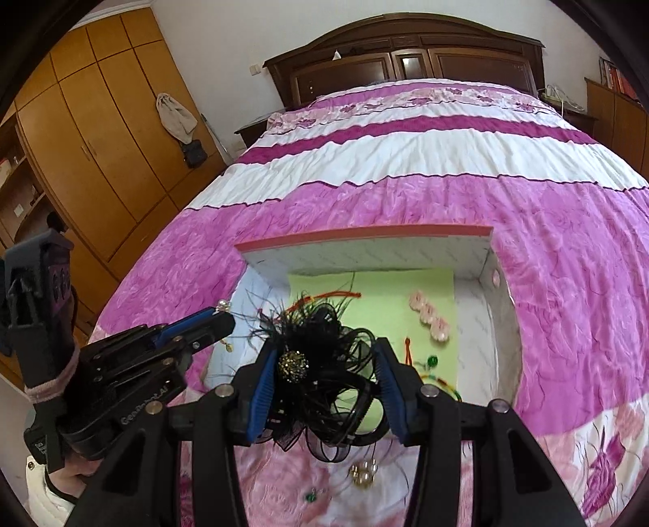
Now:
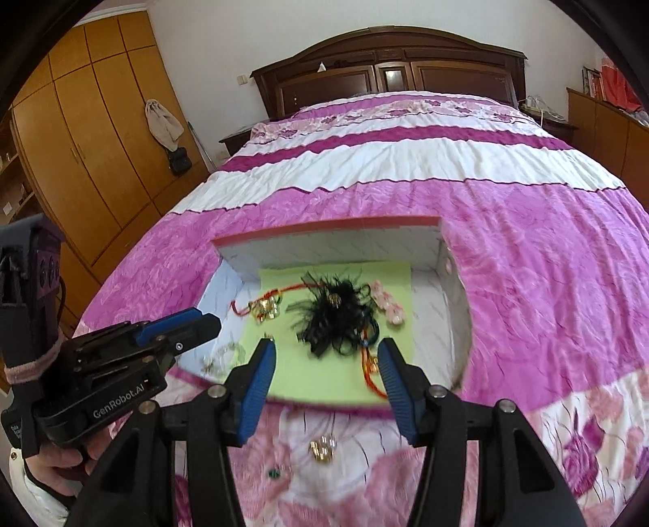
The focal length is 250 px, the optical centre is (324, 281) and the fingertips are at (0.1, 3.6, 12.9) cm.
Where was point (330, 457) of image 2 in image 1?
[370, 481]
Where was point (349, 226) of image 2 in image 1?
[392, 234]
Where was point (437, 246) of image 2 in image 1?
[484, 256]
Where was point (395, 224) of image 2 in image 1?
[443, 233]
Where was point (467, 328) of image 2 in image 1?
[517, 349]
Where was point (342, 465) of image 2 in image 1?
[382, 489]
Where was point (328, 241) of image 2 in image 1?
[367, 248]
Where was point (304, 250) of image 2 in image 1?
[340, 256]
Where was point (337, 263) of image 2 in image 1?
[375, 270]
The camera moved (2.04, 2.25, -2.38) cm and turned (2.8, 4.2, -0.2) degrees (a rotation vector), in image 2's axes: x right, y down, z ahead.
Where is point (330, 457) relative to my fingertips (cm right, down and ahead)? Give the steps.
In image 1: (370, 481)
Lens distortion: too large to triangulate
Estimated depth ~ 16.8 cm
Right of the camera ~ 0.5 cm
Down from the camera ~ 14.4 cm
Offset = (right, down, depth) - fingertips = (0.5, 14.4, 16.8) - (0.1, 3.6, 12.9) = (0.4, 10.8, 3.9) cm
Would the fingertips close on that exact spot? no
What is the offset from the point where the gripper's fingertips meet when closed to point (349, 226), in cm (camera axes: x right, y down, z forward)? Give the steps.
In image 1: (392, 234)
Lens distortion: too large to triangulate
Estimated depth ~ 24.1 cm
Right of the camera ~ 2.4 cm
Down from the camera ~ -5.5 cm
Offset = (right, down, depth) - fingertips = (2.4, -5.5, 24.1) - (0.1, 3.6, 12.9) = (2.3, -9.1, 11.2) cm
Would the fingertips close on that exact spot? no
